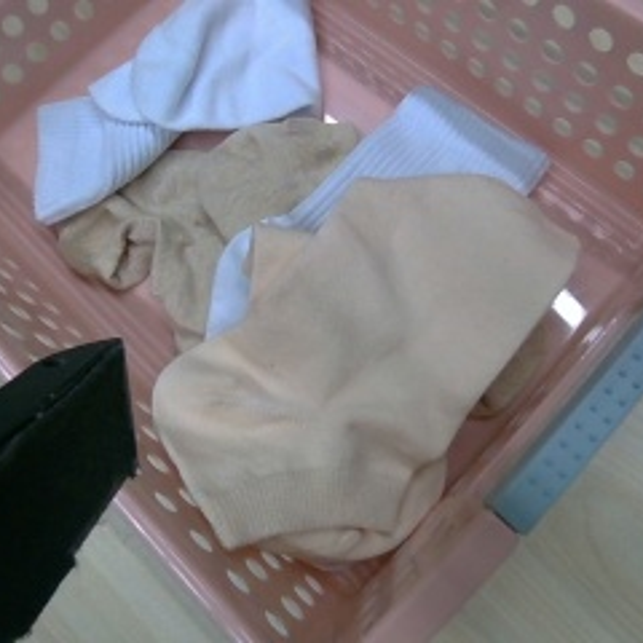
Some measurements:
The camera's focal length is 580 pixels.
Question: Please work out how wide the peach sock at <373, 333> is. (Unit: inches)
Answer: 3.3 inches

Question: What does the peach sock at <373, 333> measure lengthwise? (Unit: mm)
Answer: 146 millimeters

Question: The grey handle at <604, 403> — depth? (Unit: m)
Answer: 0.146 meters

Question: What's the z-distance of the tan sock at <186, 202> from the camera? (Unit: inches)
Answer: 10.1 inches

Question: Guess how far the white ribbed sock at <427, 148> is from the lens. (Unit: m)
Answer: 0.249 meters

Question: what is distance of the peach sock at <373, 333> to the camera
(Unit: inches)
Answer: 8.2 inches

